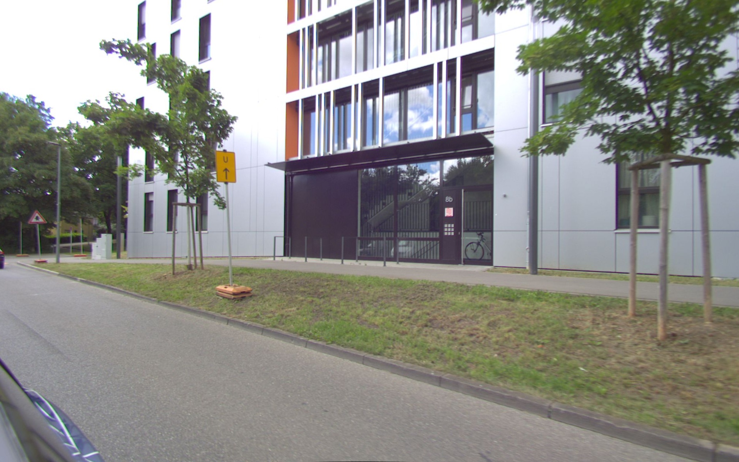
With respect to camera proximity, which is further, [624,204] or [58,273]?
[58,273]

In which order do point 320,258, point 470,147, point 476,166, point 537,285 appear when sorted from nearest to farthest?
point 537,285 → point 470,147 → point 320,258 → point 476,166

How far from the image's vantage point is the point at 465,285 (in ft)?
22.9

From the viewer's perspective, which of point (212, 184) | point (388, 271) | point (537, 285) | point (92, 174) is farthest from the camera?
point (92, 174)

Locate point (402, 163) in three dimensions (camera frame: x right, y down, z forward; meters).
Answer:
(1.40, -2.30, 13.81)

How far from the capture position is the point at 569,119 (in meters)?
5.22

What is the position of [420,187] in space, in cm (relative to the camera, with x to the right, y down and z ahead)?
(212, -154, 1433)

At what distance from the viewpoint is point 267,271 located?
969 cm

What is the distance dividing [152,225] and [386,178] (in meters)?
13.6

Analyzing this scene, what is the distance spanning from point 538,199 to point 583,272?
1.89 meters

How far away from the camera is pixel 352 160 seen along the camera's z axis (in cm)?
1386

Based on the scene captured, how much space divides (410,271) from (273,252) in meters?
8.52

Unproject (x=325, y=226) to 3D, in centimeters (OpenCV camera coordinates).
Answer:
(-148, -11, 1477)

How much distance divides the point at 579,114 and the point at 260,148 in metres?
14.1

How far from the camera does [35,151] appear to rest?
4111cm

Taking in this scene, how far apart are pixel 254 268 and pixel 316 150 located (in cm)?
617

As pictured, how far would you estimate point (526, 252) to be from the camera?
34.5 feet

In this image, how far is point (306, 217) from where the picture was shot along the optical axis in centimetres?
1536

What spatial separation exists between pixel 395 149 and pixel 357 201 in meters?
2.56

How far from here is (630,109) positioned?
479cm

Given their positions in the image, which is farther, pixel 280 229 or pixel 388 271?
pixel 280 229

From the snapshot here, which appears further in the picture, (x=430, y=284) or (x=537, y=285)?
(x=430, y=284)

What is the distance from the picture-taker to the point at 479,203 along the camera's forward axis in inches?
628
